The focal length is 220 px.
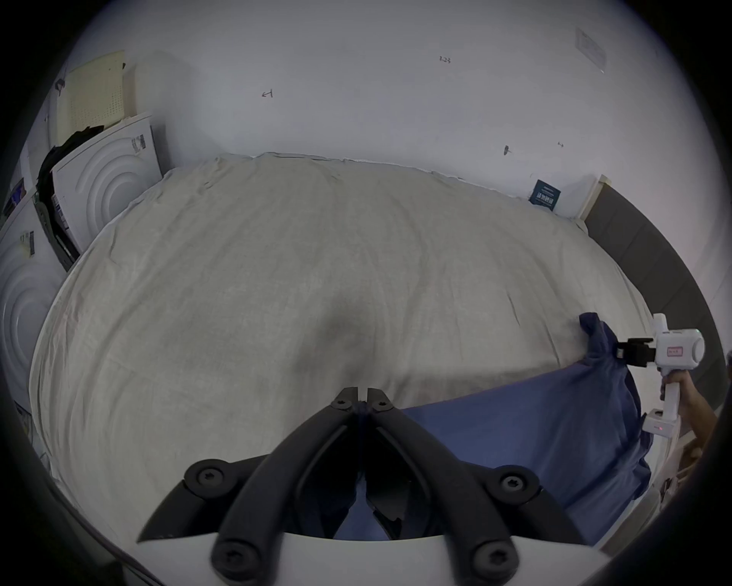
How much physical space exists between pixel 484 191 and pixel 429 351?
0.743 metres

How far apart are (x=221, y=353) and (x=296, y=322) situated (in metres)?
0.091

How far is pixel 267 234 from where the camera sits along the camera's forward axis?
325mm

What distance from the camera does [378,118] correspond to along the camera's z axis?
0.637 metres

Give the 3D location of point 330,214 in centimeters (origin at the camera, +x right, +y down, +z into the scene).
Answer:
(-6.6, -14.9, 38.3)

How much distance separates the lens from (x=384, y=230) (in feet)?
1.192

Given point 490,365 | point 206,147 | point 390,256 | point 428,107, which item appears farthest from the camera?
point 206,147

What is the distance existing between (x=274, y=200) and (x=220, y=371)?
0.358 m

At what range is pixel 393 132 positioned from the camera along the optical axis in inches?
26.50

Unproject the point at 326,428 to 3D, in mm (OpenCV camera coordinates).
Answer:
(-15, 50, 70)

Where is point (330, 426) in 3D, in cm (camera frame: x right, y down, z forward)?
(-1.3, 5.0, 7.2)

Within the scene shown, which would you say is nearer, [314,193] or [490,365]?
[490,365]

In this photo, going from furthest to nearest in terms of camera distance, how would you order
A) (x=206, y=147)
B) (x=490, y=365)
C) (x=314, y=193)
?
(x=206, y=147), (x=314, y=193), (x=490, y=365)

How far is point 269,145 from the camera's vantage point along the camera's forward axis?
2.337 ft

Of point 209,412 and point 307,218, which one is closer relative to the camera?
point 209,412

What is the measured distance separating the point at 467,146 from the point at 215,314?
3.162 ft

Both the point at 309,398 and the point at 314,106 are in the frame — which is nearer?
the point at 309,398

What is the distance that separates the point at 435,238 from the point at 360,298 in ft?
0.667

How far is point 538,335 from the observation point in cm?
25.9

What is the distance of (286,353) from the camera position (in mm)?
207

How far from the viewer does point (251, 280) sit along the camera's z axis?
0.853ft

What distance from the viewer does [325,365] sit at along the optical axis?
20.4 cm

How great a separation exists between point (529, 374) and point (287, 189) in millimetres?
577
